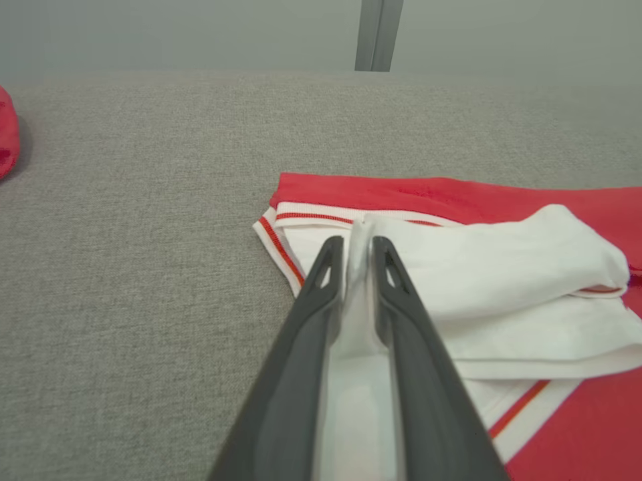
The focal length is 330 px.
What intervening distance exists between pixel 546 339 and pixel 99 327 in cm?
18.3

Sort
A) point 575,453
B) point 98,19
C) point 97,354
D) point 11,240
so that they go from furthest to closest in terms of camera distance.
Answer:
point 98,19
point 11,240
point 97,354
point 575,453

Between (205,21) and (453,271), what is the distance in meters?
0.611

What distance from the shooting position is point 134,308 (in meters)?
0.150

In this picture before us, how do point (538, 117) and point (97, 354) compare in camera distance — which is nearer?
point (97, 354)

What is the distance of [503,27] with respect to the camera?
589 mm

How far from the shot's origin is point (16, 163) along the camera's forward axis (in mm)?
210

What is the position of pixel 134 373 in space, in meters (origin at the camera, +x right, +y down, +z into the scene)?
(-0.074, 0.053, 0.134)

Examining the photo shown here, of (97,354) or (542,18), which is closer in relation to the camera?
(97,354)

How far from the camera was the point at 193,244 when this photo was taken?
17.2 centimetres

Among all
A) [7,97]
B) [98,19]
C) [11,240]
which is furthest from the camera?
[98,19]

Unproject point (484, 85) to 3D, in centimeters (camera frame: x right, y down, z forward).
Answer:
(17.6, -16.7, 33.3)

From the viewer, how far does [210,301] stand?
153 millimetres

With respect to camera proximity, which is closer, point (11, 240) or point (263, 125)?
point (11, 240)

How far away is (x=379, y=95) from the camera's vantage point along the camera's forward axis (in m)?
0.298

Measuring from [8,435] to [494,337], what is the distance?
7.24 inches

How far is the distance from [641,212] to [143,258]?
0.292m

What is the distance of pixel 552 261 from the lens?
0.128 m

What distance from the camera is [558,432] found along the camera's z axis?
0.394 ft

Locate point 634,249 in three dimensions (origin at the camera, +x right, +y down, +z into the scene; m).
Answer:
(0.176, 0.005, 0.167)

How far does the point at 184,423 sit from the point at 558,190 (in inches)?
9.54

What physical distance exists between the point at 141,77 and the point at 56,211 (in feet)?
0.609

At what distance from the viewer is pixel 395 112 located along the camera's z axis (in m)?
0.272
